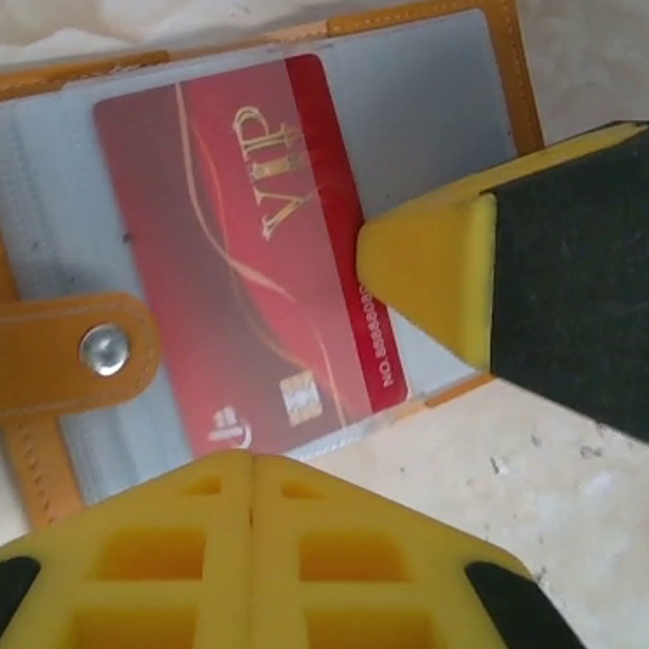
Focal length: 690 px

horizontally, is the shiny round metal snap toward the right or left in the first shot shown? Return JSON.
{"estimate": "left"}
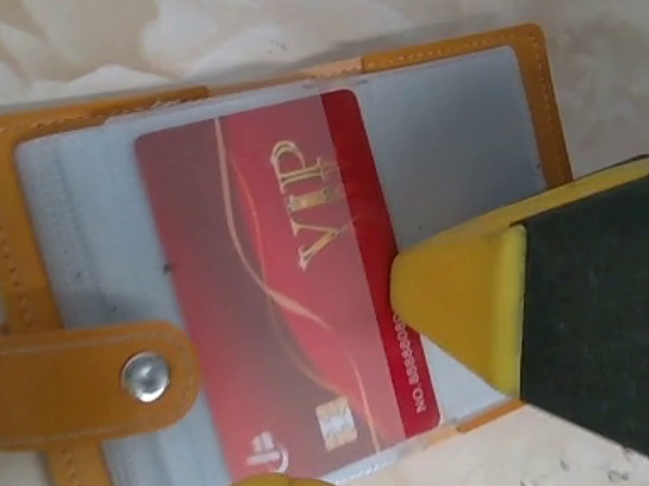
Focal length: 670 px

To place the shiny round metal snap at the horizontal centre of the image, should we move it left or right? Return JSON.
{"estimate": "right"}
